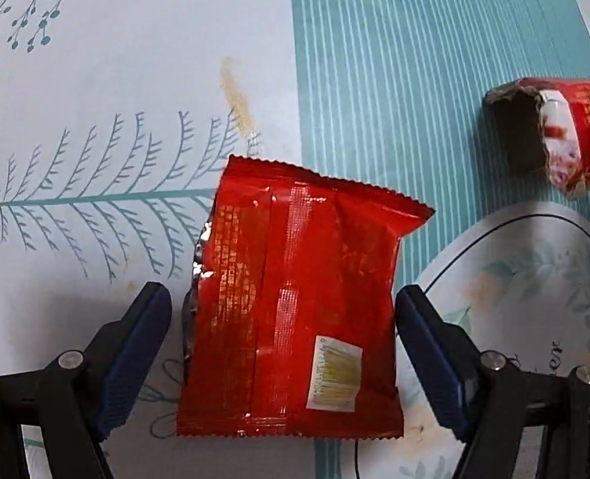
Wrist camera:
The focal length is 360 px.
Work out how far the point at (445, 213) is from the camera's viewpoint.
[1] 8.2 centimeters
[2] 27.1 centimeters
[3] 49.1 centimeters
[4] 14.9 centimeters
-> [4] 14.9 centimeters
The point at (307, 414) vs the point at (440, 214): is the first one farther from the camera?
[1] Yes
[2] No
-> [2] No
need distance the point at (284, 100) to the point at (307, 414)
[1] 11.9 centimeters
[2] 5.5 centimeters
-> [1] 11.9 centimeters
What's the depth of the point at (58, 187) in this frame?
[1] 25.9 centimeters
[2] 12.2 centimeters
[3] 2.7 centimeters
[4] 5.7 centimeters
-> [2] 12.2 centimeters
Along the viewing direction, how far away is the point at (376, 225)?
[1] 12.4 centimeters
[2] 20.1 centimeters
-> [1] 12.4 centimeters
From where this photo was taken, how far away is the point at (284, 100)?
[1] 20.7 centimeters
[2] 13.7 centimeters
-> [2] 13.7 centimeters
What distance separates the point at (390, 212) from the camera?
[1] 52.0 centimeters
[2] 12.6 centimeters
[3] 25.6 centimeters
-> [2] 12.6 centimeters
